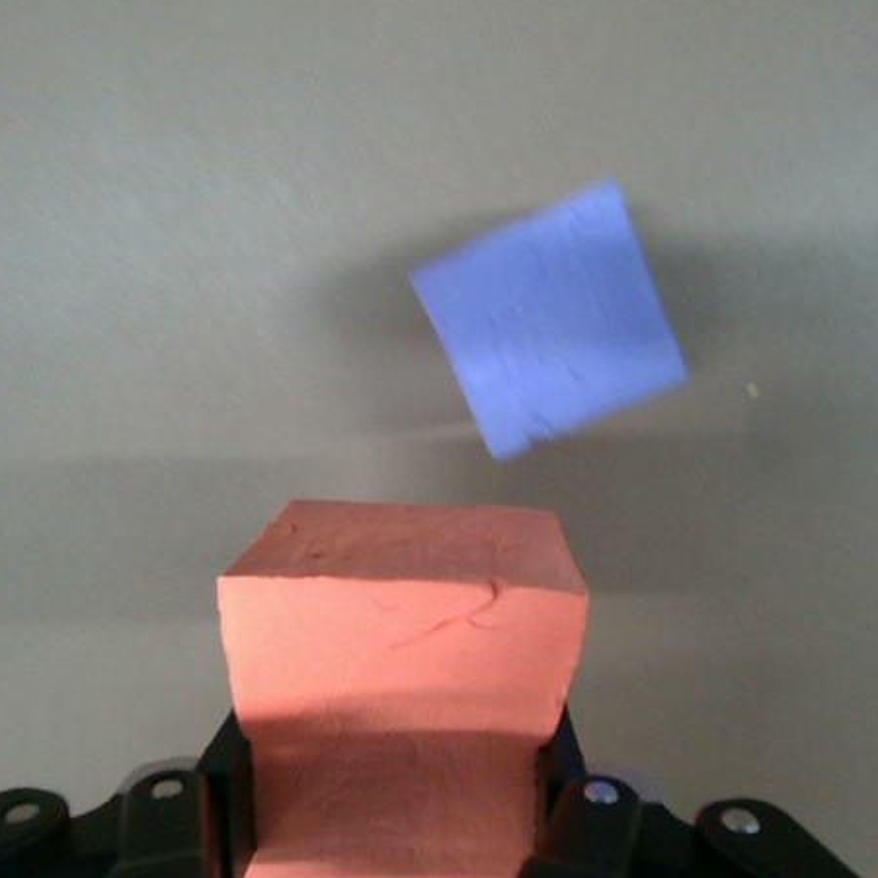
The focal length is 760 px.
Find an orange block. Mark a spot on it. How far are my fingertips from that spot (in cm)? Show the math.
Where the fingertips would meet: at (403, 752), depth ~ 16.4 cm
Orange block: at (402, 638), depth ~ 13.2 cm
Ahead = object depth - fingertip depth = 13.2 - 16.4 = -3.2 cm
Right of the fingertips ~ 0.2 cm
Down from the fingertips ~ -3.2 cm
Distance = sqrt(ahead**2 + right**2 + down**2) = sqrt((-3.2)**2 + 0.2**2 + (-3.2)**2) = 4.5 cm
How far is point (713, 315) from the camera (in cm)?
26.9
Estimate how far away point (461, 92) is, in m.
0.249
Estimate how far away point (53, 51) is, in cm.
24.3
